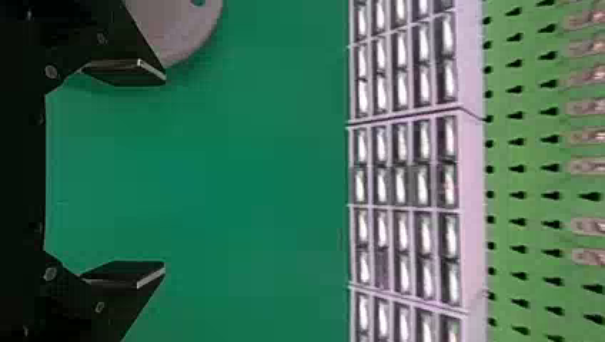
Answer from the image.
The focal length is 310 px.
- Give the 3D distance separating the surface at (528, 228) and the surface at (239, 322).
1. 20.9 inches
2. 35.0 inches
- 1. 20.9 inches
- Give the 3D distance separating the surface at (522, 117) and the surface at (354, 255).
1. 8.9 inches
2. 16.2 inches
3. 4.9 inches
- 2. 16.2 inches
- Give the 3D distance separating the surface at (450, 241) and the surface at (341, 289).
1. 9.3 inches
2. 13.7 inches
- 1. 9.3 inches
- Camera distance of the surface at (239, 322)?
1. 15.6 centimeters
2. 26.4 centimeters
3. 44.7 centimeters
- 3. 44.7 centimeters
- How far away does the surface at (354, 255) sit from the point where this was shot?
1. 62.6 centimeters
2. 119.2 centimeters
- 1. 62.6 centimeters
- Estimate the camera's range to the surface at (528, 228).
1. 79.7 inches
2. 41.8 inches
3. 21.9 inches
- 3. 21.9 inches
